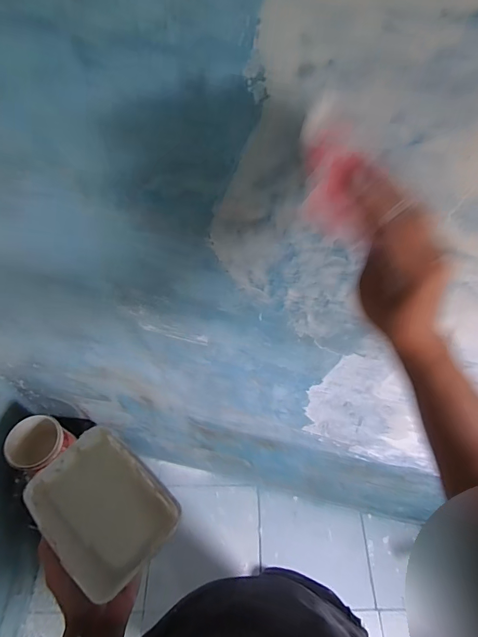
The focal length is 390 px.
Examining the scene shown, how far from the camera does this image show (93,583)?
39.8cm

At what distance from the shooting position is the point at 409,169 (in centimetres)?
35.6

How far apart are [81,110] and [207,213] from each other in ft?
0.530

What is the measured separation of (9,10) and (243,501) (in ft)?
5.082

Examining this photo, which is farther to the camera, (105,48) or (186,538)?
(186,538)

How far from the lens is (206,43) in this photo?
0.312 meters

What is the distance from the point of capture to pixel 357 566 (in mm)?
1412

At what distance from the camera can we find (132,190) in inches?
18.23

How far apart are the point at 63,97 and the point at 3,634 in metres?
1.550

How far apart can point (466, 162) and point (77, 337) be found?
2.472 feet

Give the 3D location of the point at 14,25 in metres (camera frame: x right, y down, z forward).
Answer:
(-0.196, -0.256, 0.338)

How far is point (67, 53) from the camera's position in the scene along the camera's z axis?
34.1 cm

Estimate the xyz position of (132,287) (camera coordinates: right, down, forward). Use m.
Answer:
(-0.171, -0.050, 0.622)

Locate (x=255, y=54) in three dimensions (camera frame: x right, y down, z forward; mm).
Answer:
(14, -213, 311)

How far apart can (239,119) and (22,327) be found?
725 millimetres

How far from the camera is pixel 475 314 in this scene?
47.9cm

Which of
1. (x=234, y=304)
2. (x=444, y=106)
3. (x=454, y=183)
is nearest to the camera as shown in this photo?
(x=444, y=106)

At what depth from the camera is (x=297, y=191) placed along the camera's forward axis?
40.7 centimetres

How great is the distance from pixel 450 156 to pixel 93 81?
33.0 cm

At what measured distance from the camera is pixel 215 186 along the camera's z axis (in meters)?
0.424

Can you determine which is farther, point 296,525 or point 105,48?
point 296,525

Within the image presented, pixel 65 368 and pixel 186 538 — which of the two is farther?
pixel 186 538

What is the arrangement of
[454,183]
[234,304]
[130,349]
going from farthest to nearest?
1. [130,349]
2. [234,304]
3. [454,183]
